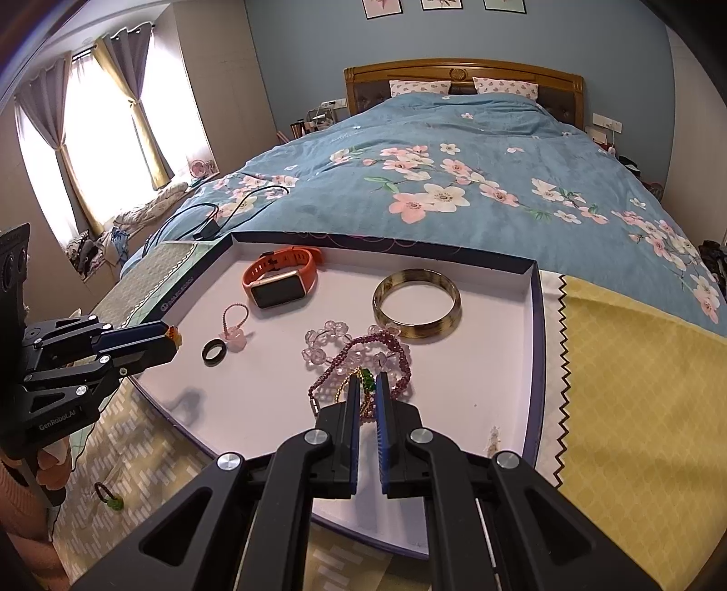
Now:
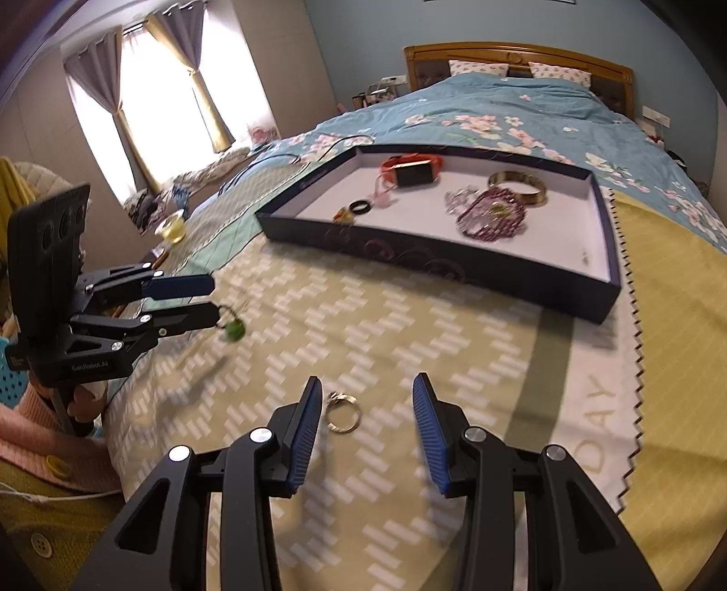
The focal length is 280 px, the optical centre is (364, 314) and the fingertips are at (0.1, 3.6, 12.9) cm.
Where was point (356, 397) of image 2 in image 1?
out of view
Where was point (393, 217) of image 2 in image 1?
[245, 370]
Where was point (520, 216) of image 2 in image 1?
[404, 376]
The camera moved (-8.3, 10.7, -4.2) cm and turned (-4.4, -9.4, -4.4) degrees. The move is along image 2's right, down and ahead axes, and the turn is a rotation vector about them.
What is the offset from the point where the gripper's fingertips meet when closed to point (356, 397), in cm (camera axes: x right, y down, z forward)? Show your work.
Same point in image 1: out of view, so can't triangulate
Depth by eye ≈ 13.8 cm
Right of the camera = (x - centre x) × depth / focal length = (356 - 364) × 13.8 / 280 = -0.4 cm
Down from the camera = (y - centre y) × depth / focal length = (397 - 314) × 13.8 / 280 = 4.1 cm
From the fingertips = (right, down, depth) - fingertips = (-0.4, 4.1, 13.8) - (0.1, 3.6, 12.9) = (-0.5, 0.5, 0.9) cm
If I closed now, would that point be between the fingertips? maybe
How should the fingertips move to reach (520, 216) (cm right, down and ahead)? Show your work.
Same point in image 1: (404, 376)
Lens distortion: too large to triangulate
Depth by eye ≈ 18.6 cm
Right of the camera ≈ 12.2 cm
Down from the camera ≈ -7.7 cm
From the fingertips = (right, down, depth) - fingertips = (12.2, -7.7, 18.6) - (0.1, 3.6, 12.9) = (12.1, -11.3, 5.7) cm
If I closed now, would that point be between the fingertips? no
